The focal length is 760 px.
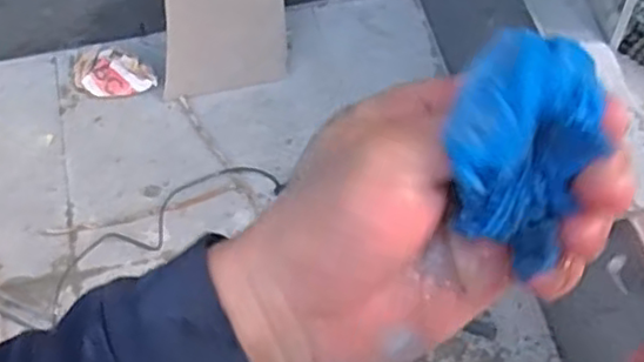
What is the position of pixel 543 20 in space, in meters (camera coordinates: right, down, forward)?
(0.357, -0.262, 1.265)

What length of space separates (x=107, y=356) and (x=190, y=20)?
4.203 feet

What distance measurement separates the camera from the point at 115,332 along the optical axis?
0.829ft

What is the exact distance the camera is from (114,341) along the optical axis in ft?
0.825

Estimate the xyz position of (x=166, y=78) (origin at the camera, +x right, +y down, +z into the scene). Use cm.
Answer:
(-32.2, -21.3, 153.4)

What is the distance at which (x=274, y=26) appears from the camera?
5.009 ft

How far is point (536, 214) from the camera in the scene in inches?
9.56

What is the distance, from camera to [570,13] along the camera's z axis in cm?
129.8

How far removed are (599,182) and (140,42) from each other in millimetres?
1493

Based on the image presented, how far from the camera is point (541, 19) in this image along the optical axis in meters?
1.263

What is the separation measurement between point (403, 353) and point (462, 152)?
0.076 m

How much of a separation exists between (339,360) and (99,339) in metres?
0.081

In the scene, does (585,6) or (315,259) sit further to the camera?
(585,6)

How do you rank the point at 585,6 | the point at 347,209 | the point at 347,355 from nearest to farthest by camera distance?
the point at 347,209, the point at 347,355, the point at 585,6

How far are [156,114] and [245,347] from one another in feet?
4.438

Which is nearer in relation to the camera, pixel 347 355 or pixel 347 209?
pixel 347 209

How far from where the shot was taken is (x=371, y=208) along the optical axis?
22.7cm

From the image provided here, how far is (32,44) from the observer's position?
152.5cm

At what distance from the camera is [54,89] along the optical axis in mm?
1543

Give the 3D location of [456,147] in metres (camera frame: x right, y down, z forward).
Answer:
(0.038, -0.010, 0.224)

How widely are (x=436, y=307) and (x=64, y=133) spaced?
1389 mm

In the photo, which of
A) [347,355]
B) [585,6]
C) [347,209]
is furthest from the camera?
[585,6]

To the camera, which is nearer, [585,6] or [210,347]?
[210,347]
